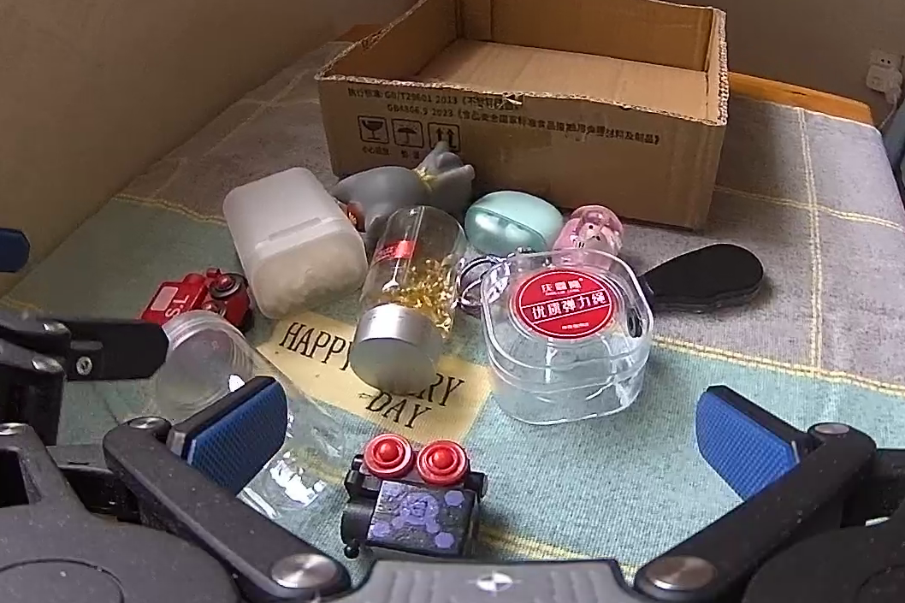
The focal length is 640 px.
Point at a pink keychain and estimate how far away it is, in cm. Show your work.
Pixel: (592, 234)
Endpoints: (562, 227), (623, 231)
Apparent size = √((623 - 562)² + (231 - 227)²) = 61 px
Real size ≈ 3.4 cm
Depth = focal length · real size / apparent size = 640 · 3.4 / 61 = 35.7 cm
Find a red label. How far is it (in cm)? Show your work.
Pixel: (565, 303)
Endpoints: (511, 304), (618, 304)
Apparent size = 618 - 511 = 107 px
Real size ≈ 4.7 cm
Depth = focal length · real size / apparent size = 640 · 4.7 / 107 = 28.1 cm
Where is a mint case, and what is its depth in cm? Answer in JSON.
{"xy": [511, 221], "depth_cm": 36.0}
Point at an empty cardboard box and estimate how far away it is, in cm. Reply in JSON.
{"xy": [532, 140], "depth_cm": 37.2}
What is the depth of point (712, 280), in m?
0.33
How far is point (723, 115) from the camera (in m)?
0.34
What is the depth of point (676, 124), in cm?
33.7
